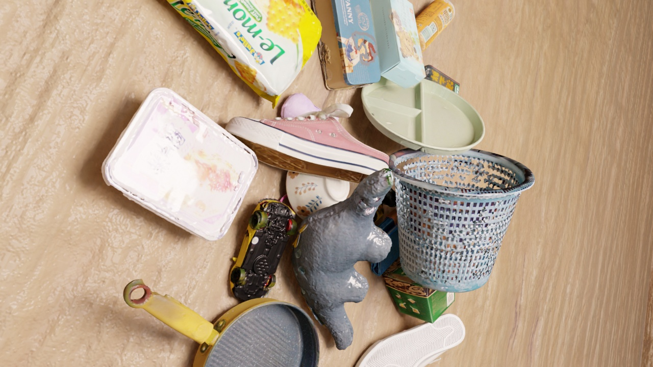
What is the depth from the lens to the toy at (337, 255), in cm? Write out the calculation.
Edges: (384, 168), (320, 323)
True span across the view ≈ 25.3 cm
Span in pixels = √((384 - 320)² + (323 - 168)²) = 168 px
Focal length ≈ 470 px
Distance = focal length × true span / span in pixels = 470 × 25.3 / 168 = 70.8 cm
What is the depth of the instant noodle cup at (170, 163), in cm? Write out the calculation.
Edges: (125, 128), (240, 205)
True span across the view ≈ 17.6 cm
Span in pixels = √((240 - 125)² + (205 - 128)²) = 138 px
Distance = focal length × true span / span in pixels = 470 × 17.6 / 138 = 59.9 cm
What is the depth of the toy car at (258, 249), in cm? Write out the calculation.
Edges: (281, 200), (241, 301)
True span across the view ≈ 15.8 cm
Span in pixels = √((281 - 241)² + (301 - 200)²) = 109 px
Distance = focal length × true span / span in pixels = 470 × 15.8 / 109 = 68.1 cm
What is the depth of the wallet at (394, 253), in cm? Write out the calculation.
Edges: (393, 210), (384, 271)
True span across the view ≈ 11.7 cm
Span in pixels = √((393 - 384)² + (271 - 210)²) = 62 px
Distance = focal length × true span / span in pixels = 470 × 11.7 / 62 = 88.7 cm
